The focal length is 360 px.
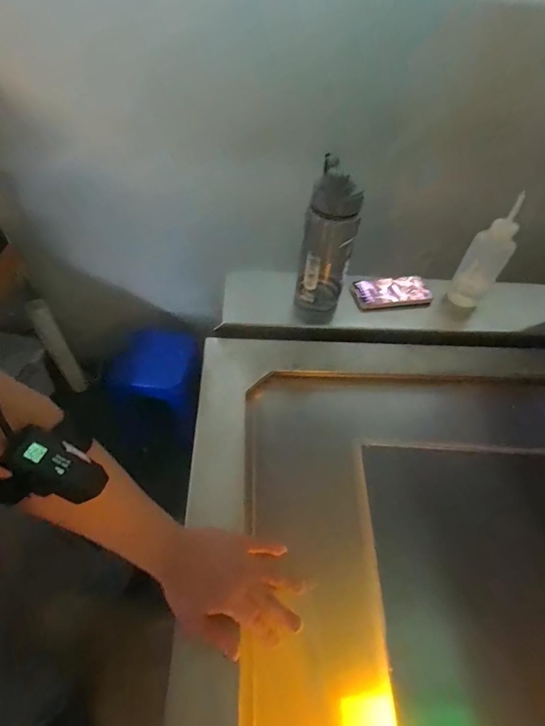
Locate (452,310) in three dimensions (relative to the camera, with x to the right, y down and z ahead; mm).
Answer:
(392, -115, 783)

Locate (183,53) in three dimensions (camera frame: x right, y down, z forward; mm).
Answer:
(-277, -967, 1129)

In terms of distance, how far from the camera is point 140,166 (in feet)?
4.32

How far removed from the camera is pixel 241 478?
1.812ft

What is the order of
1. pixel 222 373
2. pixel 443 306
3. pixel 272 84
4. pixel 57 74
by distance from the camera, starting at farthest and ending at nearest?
1. pixel 272 84
2. pixel 57 74
3. pixel 443 306
4. pixel 222 373

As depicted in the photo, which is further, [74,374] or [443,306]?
[74,374]

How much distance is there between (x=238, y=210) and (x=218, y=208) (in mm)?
90

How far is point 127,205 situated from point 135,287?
35.8 cm

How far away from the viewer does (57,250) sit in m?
1.44

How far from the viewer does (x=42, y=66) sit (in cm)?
95.5

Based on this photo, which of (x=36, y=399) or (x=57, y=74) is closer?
(x=36, y=399)

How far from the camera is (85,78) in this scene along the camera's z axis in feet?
3.32

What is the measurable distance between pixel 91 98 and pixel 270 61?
636 millimetres

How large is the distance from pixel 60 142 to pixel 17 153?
132mm

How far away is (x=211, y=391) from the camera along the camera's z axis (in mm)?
602

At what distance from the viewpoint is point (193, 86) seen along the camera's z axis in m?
1.24

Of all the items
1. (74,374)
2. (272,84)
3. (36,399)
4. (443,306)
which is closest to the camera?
(36,399)

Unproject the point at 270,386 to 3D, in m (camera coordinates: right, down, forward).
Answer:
(-0.004, 0.041, 0.656)

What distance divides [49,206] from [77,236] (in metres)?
0.14

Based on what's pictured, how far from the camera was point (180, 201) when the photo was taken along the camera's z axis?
1.46m

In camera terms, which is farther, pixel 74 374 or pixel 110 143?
pixel 74 374

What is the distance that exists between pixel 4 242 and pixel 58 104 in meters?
0.50

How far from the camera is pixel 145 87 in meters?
1.10
